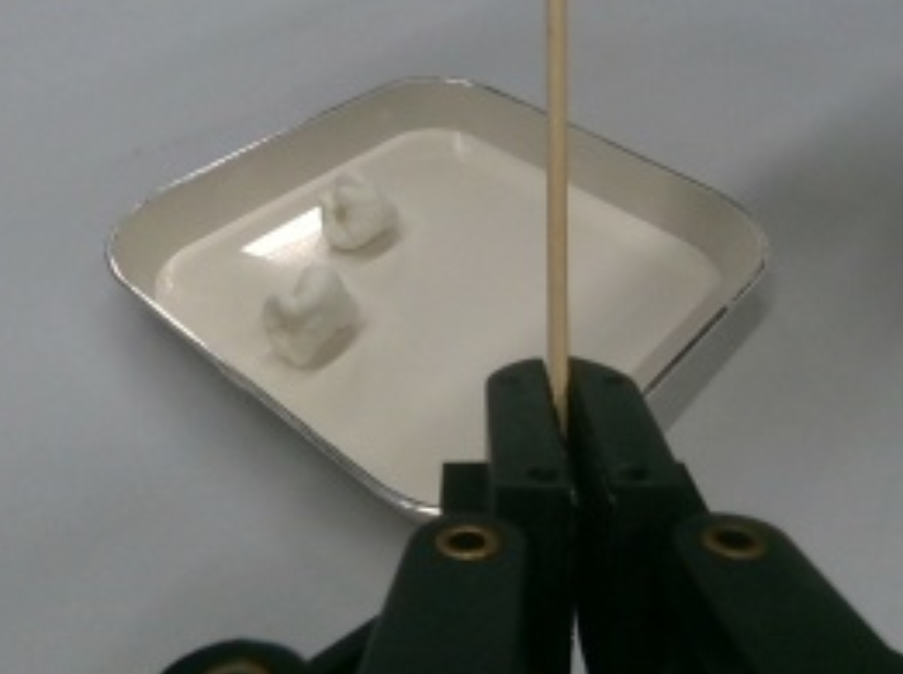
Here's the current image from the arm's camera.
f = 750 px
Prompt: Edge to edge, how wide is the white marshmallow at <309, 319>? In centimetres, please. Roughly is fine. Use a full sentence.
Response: The real-world width of the white marshmallow at <309, 319> is close to 2 cm.

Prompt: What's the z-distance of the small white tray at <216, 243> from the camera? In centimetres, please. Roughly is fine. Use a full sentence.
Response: The small white tray at <216, 243> lies at roughly 23 cm from the camera.

